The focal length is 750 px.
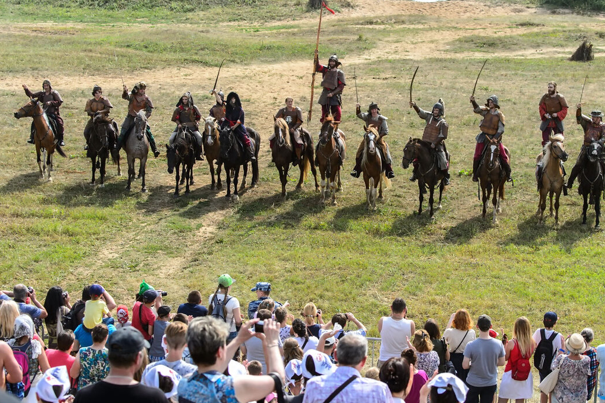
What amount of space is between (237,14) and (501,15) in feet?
56.1

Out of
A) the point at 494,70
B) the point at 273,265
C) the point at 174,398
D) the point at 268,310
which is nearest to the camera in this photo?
the point at 174,398

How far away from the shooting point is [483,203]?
58.8 ft

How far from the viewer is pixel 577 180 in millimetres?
19771

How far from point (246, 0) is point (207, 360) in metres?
47.2

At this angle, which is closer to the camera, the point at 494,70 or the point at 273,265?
the point at 273,265

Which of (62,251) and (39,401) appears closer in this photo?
(39,401)

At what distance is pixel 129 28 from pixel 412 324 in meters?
35.1

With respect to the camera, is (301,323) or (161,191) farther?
(161,191)

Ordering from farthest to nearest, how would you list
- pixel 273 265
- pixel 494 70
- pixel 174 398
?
pixel 494 70, pixel 273 265, pixel 174 398

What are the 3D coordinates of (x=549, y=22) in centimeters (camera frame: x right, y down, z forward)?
(1509, -1092, 4522)

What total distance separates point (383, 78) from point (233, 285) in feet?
64.7

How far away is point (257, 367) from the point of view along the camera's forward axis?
21.8ft

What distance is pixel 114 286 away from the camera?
48.4 feet

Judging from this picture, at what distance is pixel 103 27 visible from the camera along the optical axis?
41305 millimetres

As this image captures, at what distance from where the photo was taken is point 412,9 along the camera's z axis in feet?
164

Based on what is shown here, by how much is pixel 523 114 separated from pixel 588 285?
13.6 m

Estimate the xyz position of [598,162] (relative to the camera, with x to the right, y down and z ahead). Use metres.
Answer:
(6.85, -0.91, 17.12)

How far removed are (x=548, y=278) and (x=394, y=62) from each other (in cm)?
2230

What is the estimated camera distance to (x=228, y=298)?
10133 millimetres

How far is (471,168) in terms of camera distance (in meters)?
21.5

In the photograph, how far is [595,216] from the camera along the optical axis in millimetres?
17412

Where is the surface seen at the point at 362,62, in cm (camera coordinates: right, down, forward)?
(286, -665, 3555)
